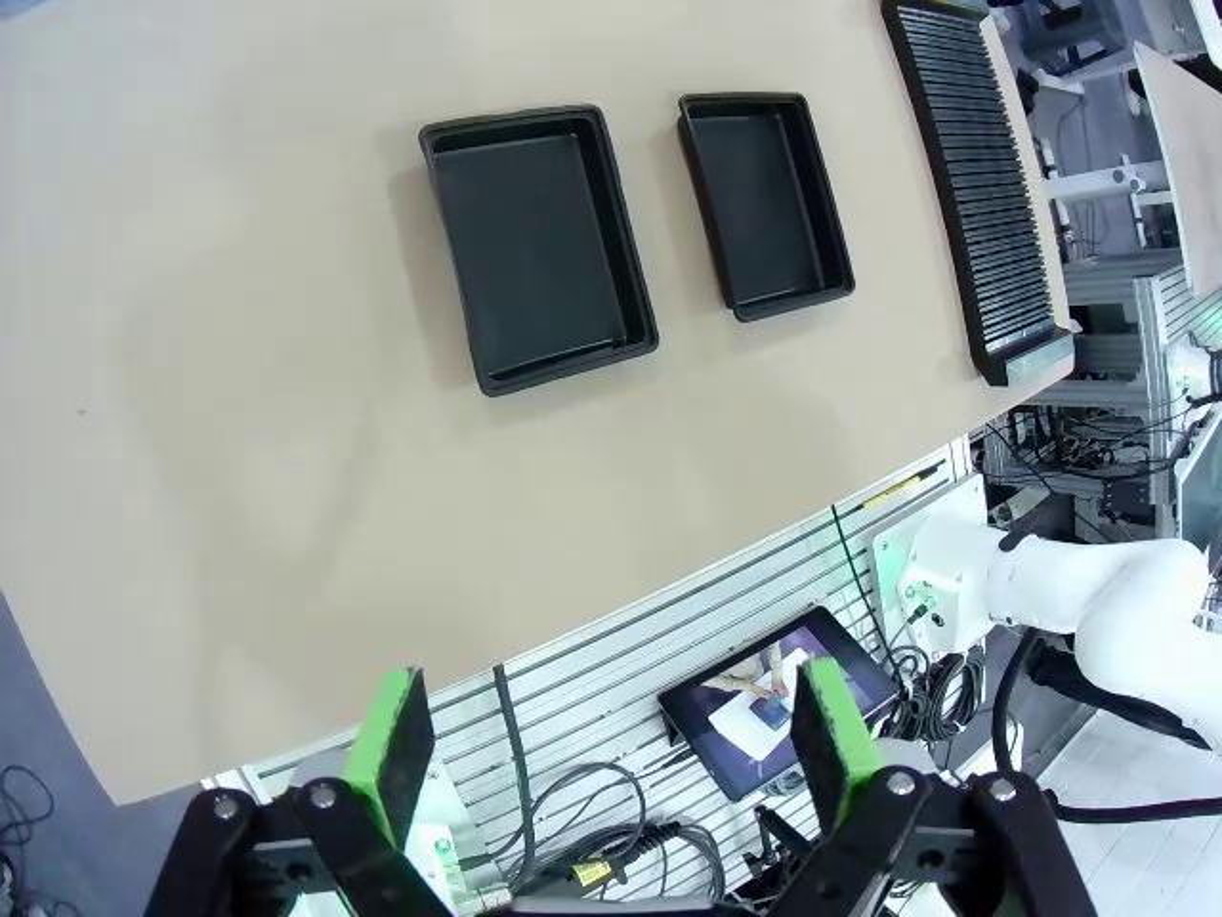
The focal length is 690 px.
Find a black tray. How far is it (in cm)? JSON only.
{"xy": [527, 180], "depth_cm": 47.4}
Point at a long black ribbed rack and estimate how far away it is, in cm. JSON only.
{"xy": [1016, 339], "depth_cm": 71.1}
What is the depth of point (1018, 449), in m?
1.876
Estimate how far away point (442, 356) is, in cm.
46.3
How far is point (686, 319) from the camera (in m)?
0.543
